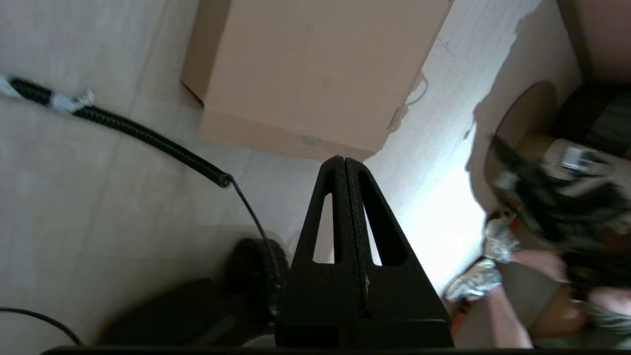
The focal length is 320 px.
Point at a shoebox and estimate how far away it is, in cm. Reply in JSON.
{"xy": [316, 69], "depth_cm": 43.0}
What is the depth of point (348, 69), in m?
0.455
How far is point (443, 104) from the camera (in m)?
0.849
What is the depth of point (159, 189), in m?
0.546
